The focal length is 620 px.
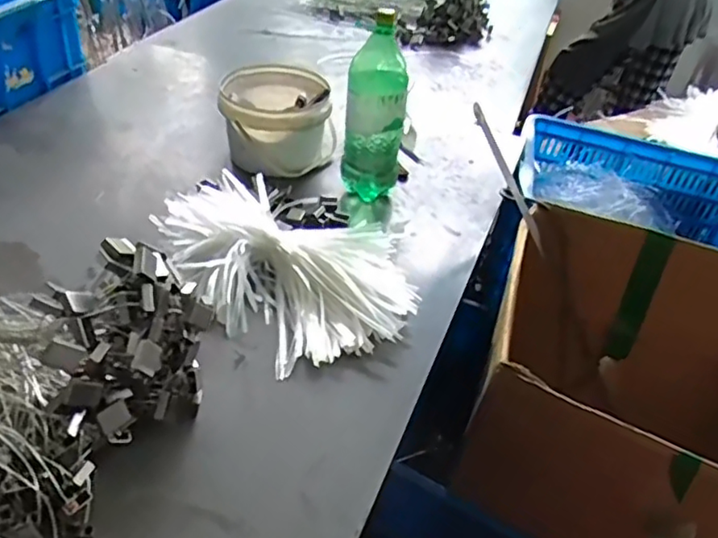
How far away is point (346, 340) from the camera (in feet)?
2.759

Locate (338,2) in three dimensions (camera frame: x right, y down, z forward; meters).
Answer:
(-0.073, -0.971, 2.256)

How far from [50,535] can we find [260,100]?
3.115ft

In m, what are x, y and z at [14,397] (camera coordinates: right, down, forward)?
(-0.367, 0.137, 0.661)

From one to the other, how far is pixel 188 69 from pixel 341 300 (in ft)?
3.376

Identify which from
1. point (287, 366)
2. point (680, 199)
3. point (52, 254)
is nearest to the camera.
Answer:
point (287, 366)

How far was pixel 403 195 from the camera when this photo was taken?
1192 millimetres

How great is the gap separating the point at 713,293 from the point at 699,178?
0.633m

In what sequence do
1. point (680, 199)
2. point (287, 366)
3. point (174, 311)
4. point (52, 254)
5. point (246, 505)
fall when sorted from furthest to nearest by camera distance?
point (680, 199), point (52, 254), point (287, 366), point (174, 311), point (246, 505)

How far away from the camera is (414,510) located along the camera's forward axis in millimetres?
1137

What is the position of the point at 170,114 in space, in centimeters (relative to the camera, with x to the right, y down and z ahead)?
(-42.9, -35.1, 141.2)

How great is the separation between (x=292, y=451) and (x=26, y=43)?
3.826ft

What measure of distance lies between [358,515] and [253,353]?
0.861 ft

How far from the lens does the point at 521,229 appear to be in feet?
3.754

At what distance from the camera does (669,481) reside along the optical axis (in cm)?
78.2

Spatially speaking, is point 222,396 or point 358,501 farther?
point 222,396

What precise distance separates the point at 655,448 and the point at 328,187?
29.57 inches

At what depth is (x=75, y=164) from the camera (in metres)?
1.162

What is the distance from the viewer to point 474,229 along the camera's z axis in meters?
1.145

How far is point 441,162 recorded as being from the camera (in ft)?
4.389

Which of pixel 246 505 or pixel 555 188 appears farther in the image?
pixel 555 188

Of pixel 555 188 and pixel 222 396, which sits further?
pixel 555 188

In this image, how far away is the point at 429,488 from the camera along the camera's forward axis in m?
1.064
